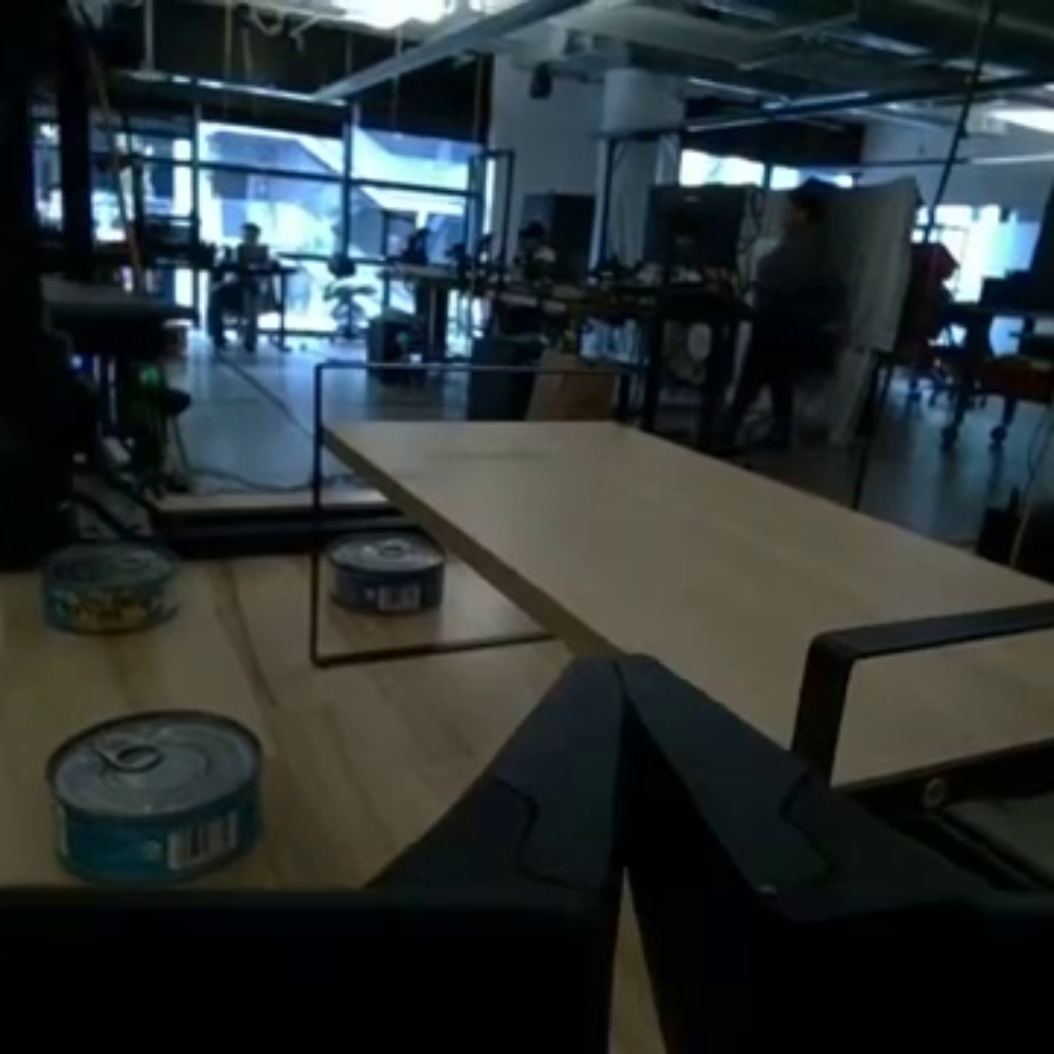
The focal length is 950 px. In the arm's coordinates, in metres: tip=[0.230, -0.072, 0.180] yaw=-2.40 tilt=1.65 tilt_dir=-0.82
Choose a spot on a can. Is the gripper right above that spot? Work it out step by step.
Can: at (156, 774)
Where the gripper would land: below the image
Offset right in the image: about -0.149 m
Offset up in the image: about 0.243 m
Image right, in the arm's axes = (cos(yaw), sin(yaw)) = (cos(-2.40), sin(-2.40)) = (-0.737, -0.675)
Image up, in the arm's axes = (-sin(yaw), cos(yaw)) = (0.675, -0.737)
Move = offset right * image right + offset up * image up = -0.149 * (-0.737, -0.675) + 0.243 * (0.675, -0.737) = (0.274, -0.079) m
New position = tip + move = (0.230, -0.072) + (0.274, -0.079) = (0.504, -0.151) m
Length of the move = sqrt(0.274^2 + (-0.079)^2) = 0.285 m
Lined up (within 0.02 m)? 0.285 >= 0.02, so no
